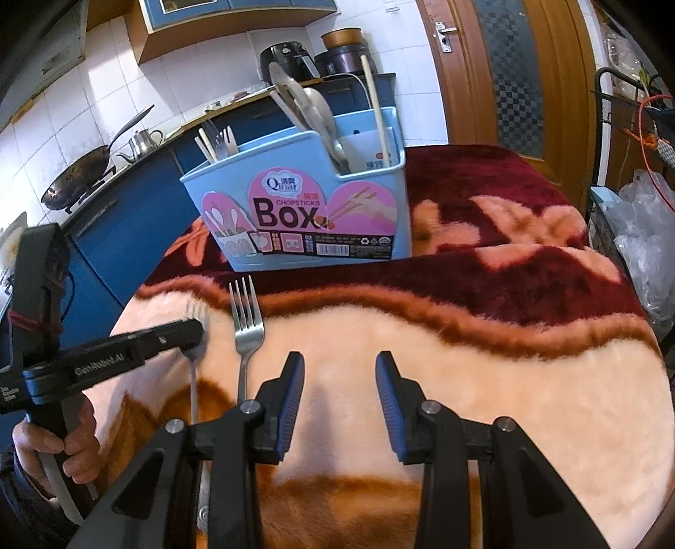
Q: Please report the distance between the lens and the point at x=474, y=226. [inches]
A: 8.4 in
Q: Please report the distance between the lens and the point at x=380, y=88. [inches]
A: 41.0 in
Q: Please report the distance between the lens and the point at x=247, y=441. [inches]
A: 2.5 in
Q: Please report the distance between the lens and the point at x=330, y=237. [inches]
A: 7.7 in
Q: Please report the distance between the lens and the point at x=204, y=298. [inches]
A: 9.1 in
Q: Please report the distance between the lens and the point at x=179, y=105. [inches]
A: 31.2 in
